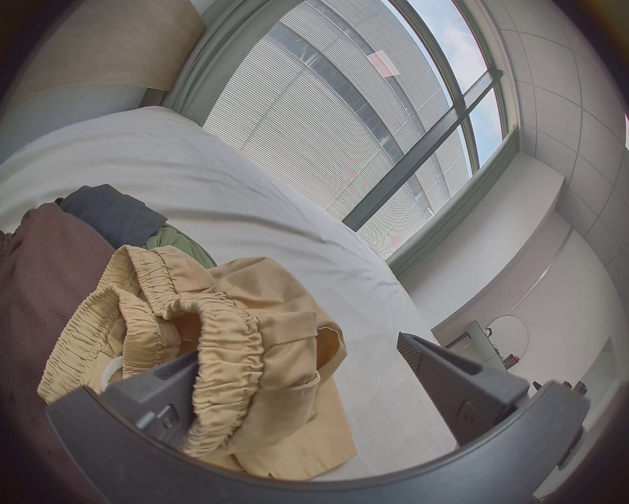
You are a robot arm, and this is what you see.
**Question:** Tell me the distance from the camera to the surface at (224, 117). (in inches)
**Answer:** ~29.7 inches

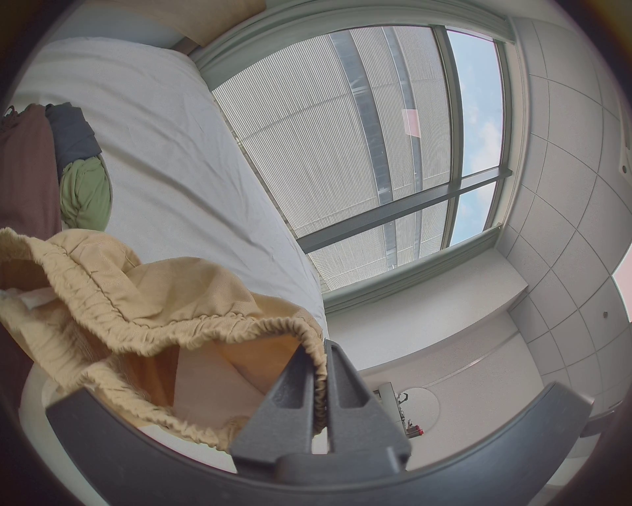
**Question:** Tell me the distance from the camera to the surface at (203, 188). (in inches)
**Answer:** ~17.8 inches

